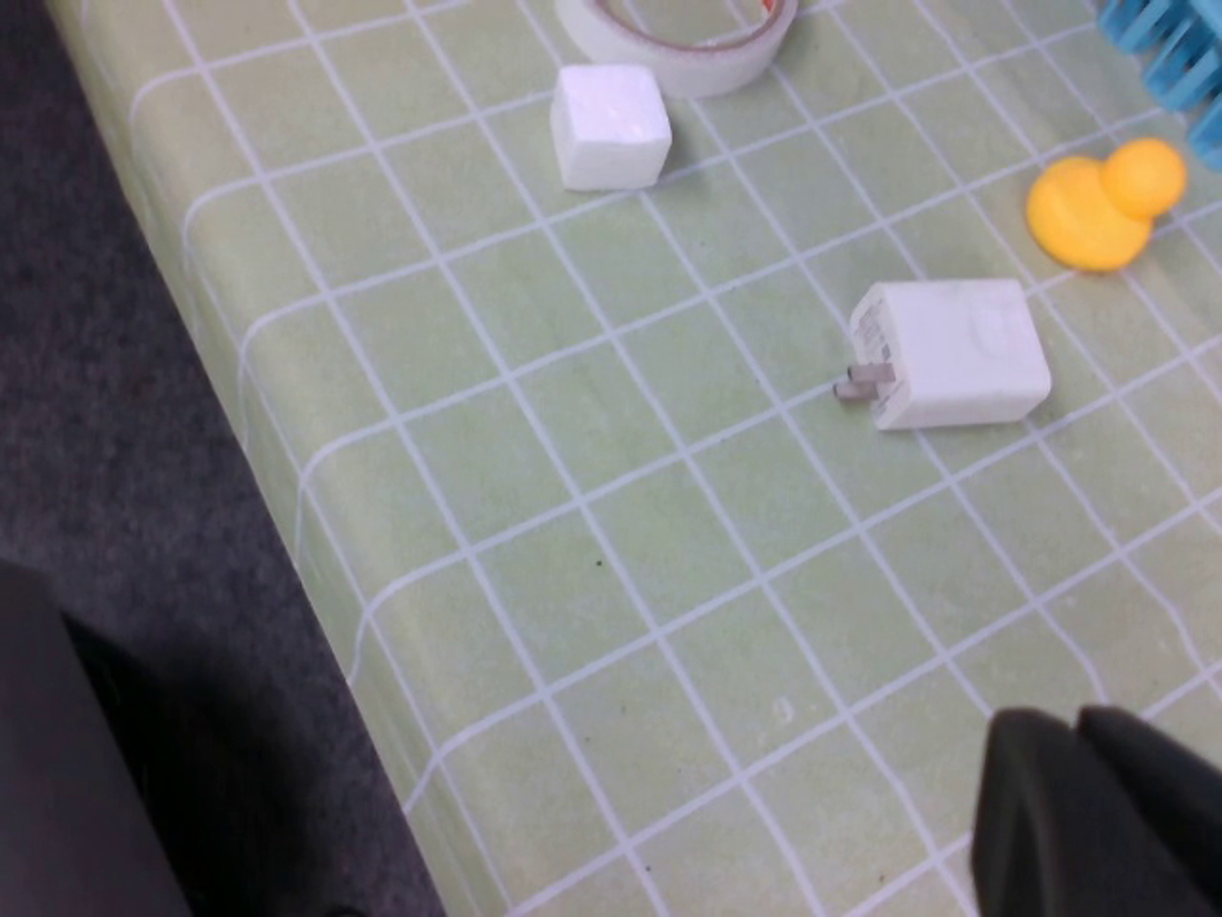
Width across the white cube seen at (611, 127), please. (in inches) Best guess: 1.6 in.
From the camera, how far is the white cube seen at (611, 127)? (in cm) Its depth is about 38.0 cm.
